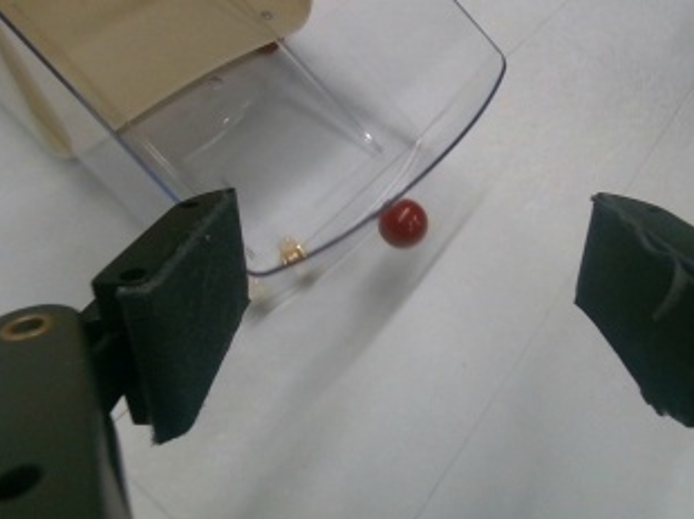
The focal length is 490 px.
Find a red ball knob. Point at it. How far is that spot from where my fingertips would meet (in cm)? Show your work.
Where the fingertips would meet: at (402, 247), depth ≈ 10.8 cm
Red ball knob: at (401, 224), depth ≈ 16.4 cm
Ahead = object depth - fingertip depth = 16.4 - 10.8 = 5.6 cm
Right of the fingertips ≈ 0.2 cm
Down from the fingertips ≈ -1.0 cm
Straight-line distance = sqrt(ahead^2 + right^2 + down^2) = sqrt(5.6^2 + 0.2^2 + (-1.0)^2) = 5.7 cm
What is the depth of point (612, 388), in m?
0.19
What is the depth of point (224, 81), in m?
0.22
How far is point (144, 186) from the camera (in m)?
0.19
